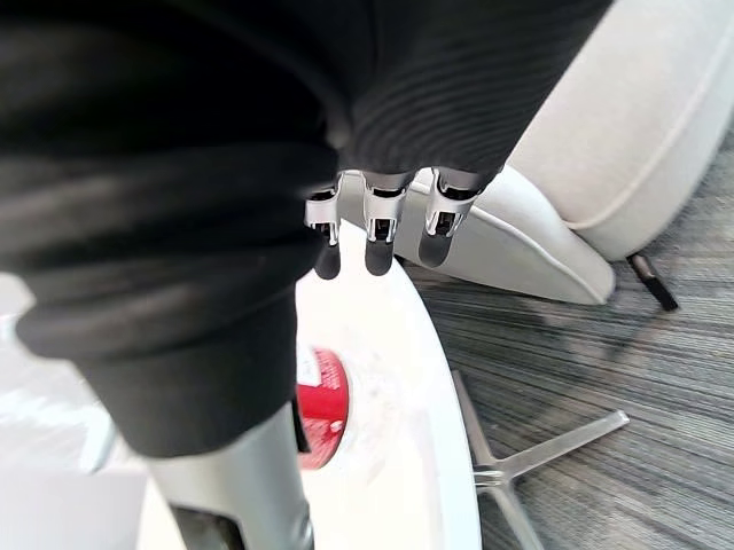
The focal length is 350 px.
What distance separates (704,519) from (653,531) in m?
0.068

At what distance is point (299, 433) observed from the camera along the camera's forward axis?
8.0cm

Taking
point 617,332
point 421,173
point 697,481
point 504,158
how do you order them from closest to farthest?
point 504,158
point 421,173
point 697,481
point 617,332

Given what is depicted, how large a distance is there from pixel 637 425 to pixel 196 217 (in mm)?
694

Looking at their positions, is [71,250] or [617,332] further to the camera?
[617,332]

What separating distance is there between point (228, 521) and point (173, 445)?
0.020 metres

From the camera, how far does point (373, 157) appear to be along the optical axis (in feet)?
0.252

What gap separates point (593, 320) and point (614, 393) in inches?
4.98

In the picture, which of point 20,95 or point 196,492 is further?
point 196,492

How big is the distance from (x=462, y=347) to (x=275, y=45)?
828mm

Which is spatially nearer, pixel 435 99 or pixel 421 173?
pixel 435 99

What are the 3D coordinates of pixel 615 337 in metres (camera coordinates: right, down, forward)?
(0.435, 0.082, 0.578)

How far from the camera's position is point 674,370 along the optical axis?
50.6 centimetres

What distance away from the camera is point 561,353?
0.638 metres

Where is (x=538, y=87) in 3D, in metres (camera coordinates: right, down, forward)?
(0.033, -0.037, 0.063)

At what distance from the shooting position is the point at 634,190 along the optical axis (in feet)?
1.038

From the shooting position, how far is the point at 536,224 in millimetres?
323

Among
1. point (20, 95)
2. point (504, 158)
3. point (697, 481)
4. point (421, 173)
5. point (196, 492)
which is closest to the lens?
point (20, 95)

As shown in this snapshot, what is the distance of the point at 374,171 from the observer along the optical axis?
8.3 centimetres

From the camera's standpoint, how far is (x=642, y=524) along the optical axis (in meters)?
0.487

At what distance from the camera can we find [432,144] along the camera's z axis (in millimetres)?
74

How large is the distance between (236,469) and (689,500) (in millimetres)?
667

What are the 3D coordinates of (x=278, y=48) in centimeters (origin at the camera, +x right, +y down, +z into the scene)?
(-0.9, -2.8, 4.1)
